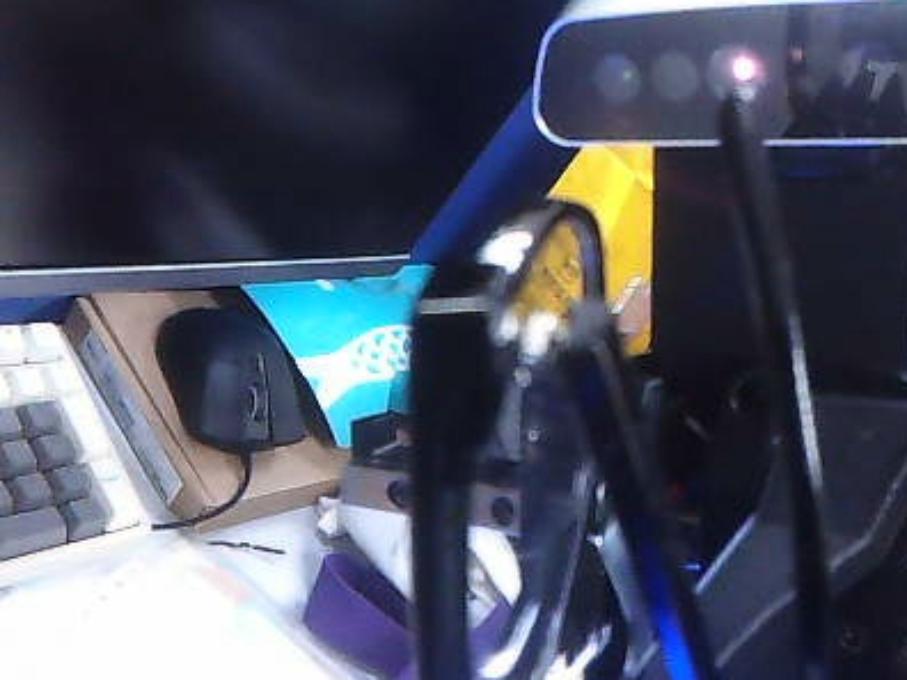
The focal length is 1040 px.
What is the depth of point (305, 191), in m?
0.485
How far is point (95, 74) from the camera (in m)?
0.355
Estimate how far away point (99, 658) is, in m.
0.495
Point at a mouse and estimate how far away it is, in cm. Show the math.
Position in the image: (225, 365)
Edge pixels: (175, 397), (290, 359)
Apparent size = √((290 − 175)² + (397 − 359)²) = 121 px
Real size ≈ 7.2 cm
Depth = focal length × real size ÷ apparent size = 1040 × 7.2 ÷ 121 = 61.9 cm
